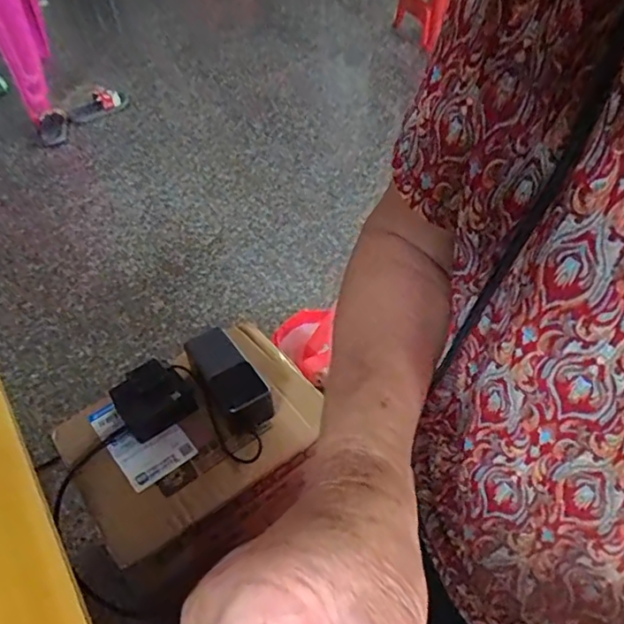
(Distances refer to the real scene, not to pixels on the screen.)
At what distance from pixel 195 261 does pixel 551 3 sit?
3.584ft

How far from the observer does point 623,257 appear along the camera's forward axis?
21.9 centimetres

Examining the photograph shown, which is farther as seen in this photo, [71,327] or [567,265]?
[71,327]

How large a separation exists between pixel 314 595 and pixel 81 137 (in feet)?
5.480

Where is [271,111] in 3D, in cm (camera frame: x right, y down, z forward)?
(-12.3, -61.1, 172.1)

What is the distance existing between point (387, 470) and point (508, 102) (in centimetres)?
16.0

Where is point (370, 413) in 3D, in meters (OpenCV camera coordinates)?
(0.025, 0.042, 0.235)

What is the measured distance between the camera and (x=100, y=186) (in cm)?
146.3

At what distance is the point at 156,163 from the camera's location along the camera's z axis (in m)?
1.515

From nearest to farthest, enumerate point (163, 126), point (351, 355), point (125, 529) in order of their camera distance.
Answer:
1. point (351, 355)
2. point (125, 529)
3. point (163, 126)

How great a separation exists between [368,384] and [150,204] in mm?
1250

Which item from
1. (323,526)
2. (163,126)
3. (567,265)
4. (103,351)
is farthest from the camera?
(163,126)

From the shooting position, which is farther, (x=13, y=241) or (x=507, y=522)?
(x=13, y=241)

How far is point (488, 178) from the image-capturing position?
0.855ft

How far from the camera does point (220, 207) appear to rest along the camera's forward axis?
1.401m

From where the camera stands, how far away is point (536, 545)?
296mm

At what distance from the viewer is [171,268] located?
4.064ft

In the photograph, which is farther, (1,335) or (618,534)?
(1,335)

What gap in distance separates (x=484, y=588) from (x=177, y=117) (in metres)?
1.631

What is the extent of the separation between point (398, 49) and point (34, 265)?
1440 mm

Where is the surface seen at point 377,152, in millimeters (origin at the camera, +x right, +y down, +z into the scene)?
(177, -428, 1516)

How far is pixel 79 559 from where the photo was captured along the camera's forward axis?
541 millimetres

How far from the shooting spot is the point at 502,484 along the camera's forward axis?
0.306 metres
